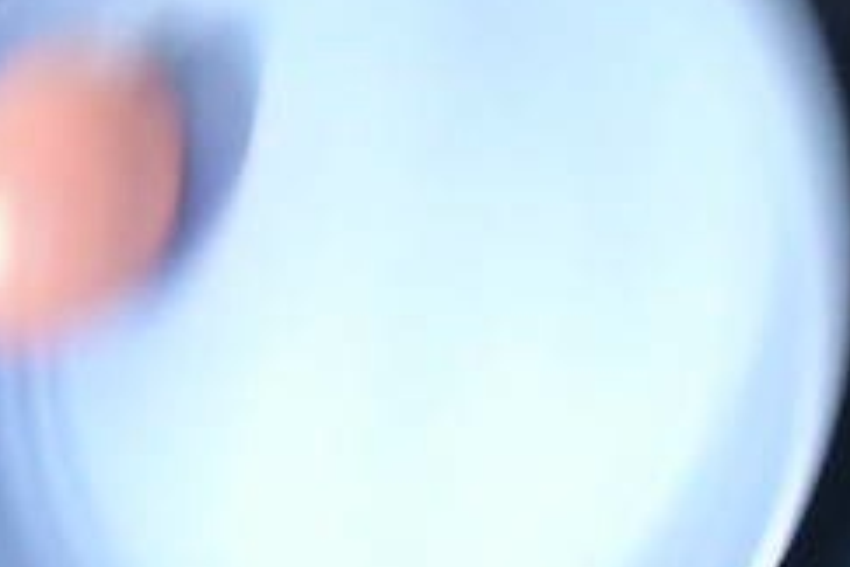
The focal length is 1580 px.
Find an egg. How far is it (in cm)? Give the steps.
Location: (64, 159)
Endpoints: (59, 47), (59, 334)
Apparent span = 334 - 47 = 287 px
True span ~ 5.4 cm
Distance from the camera = focal length * true span / apparent span = 1580 * 5.4 / 287 = 29.7 cm
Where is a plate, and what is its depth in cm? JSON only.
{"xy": [477, 369], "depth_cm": 27.9}
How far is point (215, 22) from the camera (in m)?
0.311
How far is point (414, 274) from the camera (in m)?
0.287
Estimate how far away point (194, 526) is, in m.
0.309
